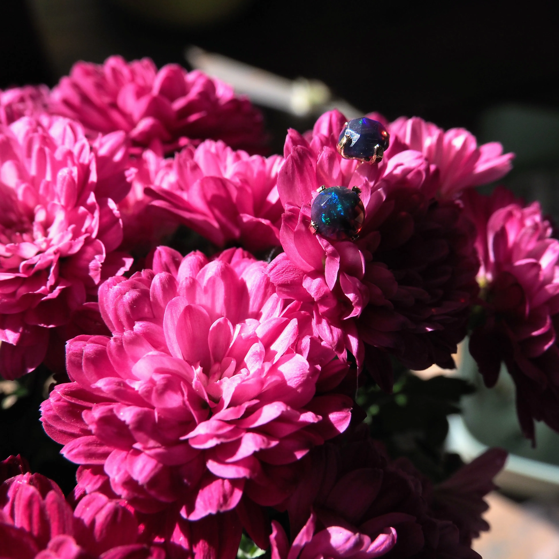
The camera sees the magenta petal at pixel <297, 178> at a depth of 0.120 metres.
The camera's distance to the surface at <443, 222> comes out to 0.130 metres.
The chrysanthemum bloom at pixel <196, 390> is at a depth of 0.120 metres.
